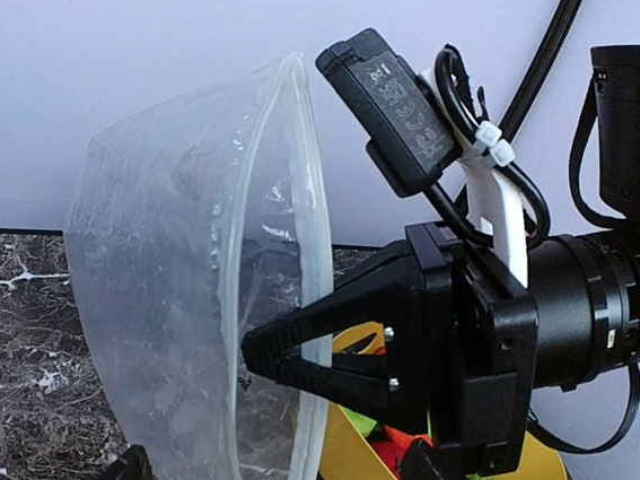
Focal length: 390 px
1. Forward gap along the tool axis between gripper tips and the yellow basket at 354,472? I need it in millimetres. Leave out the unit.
139
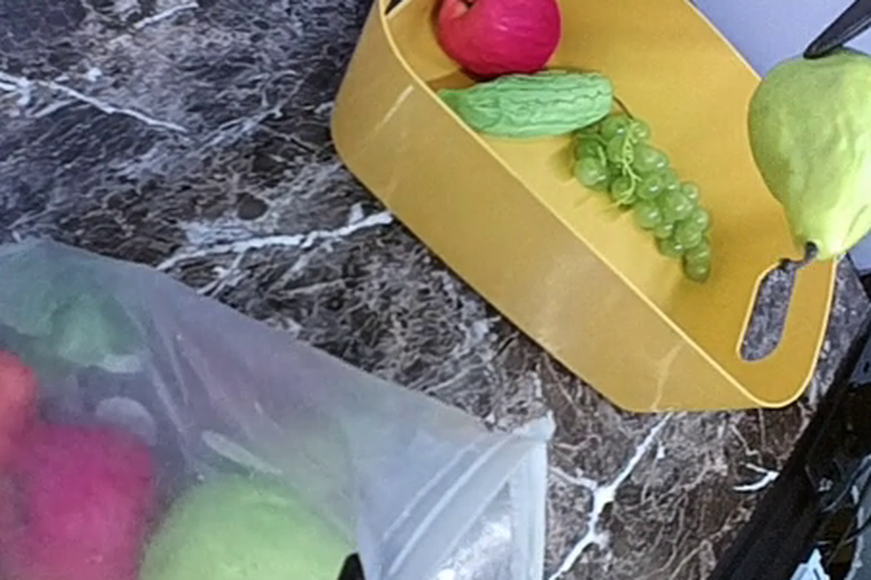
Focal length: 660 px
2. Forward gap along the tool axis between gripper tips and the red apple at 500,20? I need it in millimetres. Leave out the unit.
332
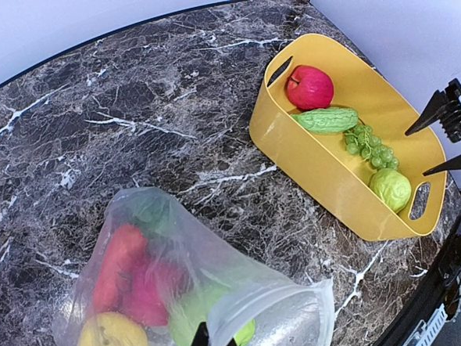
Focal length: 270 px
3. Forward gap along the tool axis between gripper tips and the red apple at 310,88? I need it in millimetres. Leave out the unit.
345
